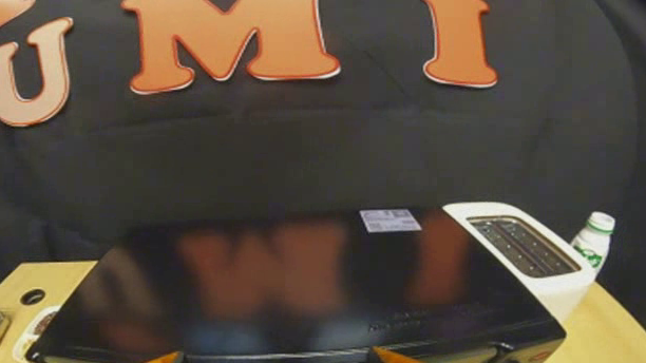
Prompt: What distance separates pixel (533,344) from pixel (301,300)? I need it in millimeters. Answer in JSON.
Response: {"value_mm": 152}

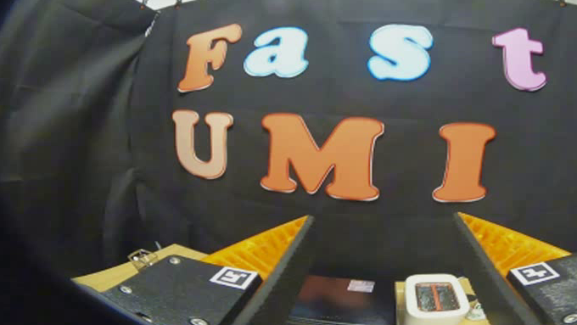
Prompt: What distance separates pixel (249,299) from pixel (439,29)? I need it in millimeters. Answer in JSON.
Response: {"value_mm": 800}

